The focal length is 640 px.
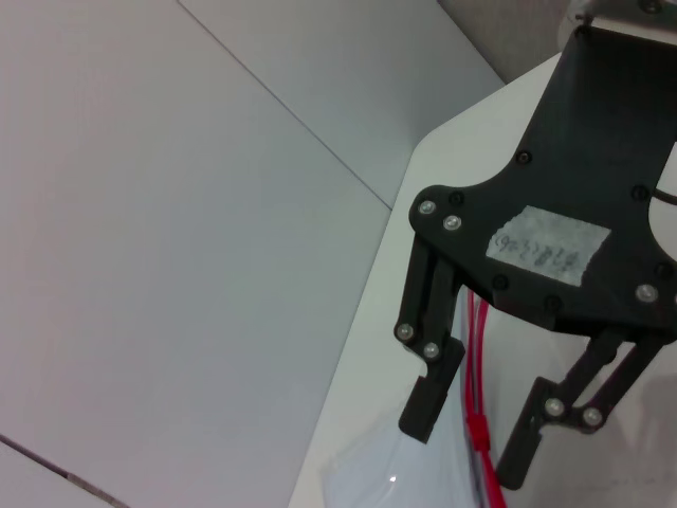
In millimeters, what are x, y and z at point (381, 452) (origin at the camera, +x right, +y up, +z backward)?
(39, -151, -500)

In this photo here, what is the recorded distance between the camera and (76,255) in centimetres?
53.4

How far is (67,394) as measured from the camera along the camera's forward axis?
503 mm

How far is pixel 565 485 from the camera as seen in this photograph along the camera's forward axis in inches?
14.21

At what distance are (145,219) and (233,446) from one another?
21.9 centimetres

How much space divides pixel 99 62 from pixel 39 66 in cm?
5.6

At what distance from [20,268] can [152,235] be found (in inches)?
4.60

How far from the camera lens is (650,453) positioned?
13.12 inches

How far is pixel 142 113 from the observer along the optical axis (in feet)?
2.001

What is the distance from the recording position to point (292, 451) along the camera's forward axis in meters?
0.611

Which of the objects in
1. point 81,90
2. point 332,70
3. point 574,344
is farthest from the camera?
point 332,70

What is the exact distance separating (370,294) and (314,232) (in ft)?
0.314

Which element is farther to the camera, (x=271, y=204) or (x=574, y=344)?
(x=271, y=204)

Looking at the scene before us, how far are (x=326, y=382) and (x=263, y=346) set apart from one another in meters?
0.078

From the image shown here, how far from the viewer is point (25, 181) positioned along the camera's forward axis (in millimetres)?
522

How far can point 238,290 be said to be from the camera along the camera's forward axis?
629 mm

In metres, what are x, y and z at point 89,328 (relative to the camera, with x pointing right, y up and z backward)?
(-0.196, -0.058, -0.526)

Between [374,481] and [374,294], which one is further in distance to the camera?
[374,294]

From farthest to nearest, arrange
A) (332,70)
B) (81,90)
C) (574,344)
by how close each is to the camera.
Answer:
(332,70) > (81,90) > (574,344)

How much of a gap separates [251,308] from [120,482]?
196 millimetres

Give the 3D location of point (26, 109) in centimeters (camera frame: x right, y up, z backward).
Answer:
(-25.1, 12.2, -53.7)

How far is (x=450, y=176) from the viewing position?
70.2 cm
